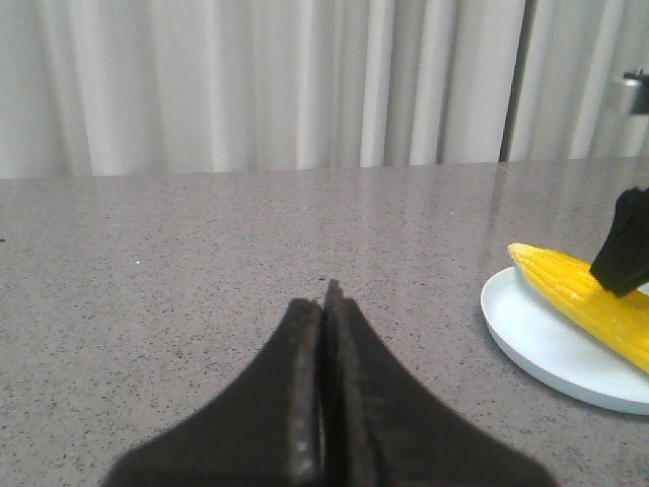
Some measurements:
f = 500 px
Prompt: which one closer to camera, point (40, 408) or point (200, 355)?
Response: Point (40, 408)

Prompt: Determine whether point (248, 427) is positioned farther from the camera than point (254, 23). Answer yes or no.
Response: No

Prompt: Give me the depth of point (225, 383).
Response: 35.3 cm

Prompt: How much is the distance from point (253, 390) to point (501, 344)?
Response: 34.2 cm

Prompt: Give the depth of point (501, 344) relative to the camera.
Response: 38.0 cm

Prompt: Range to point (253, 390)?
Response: 7.8 cm

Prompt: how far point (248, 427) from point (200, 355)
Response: 33.4 cm

